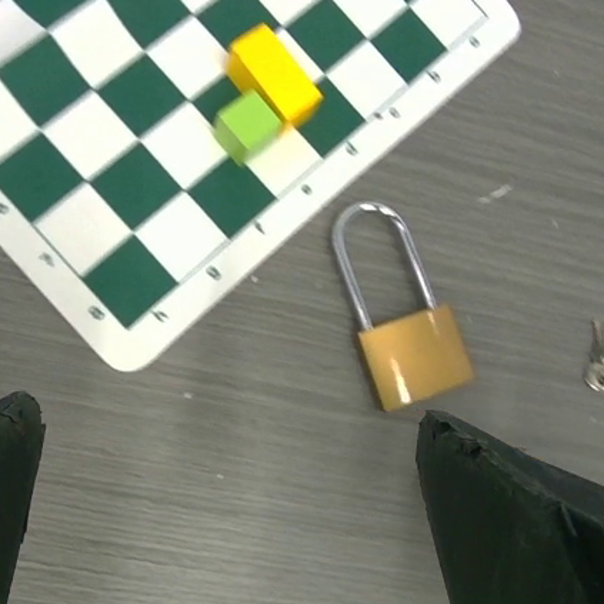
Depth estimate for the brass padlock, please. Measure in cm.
33.4
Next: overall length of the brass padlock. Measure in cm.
11.6
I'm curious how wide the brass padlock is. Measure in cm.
4.6
